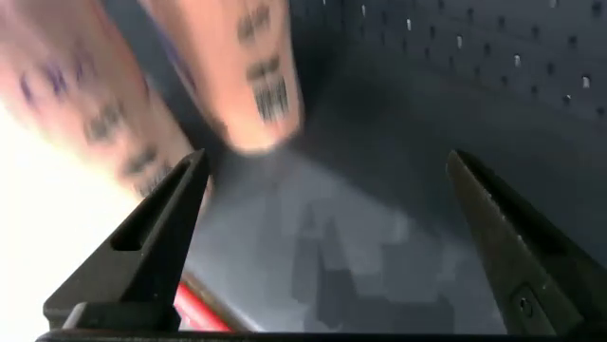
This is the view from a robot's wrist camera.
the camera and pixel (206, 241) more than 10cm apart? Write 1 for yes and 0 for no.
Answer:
1
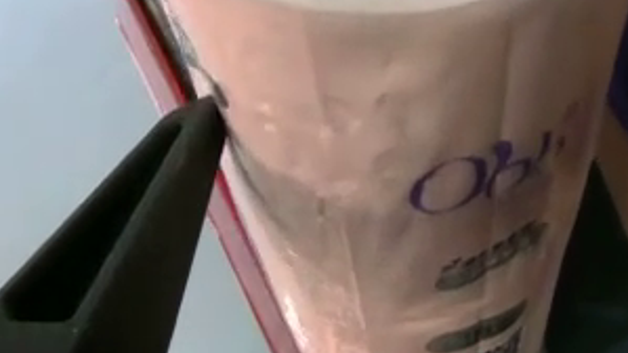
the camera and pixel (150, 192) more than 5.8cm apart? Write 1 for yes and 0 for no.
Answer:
1
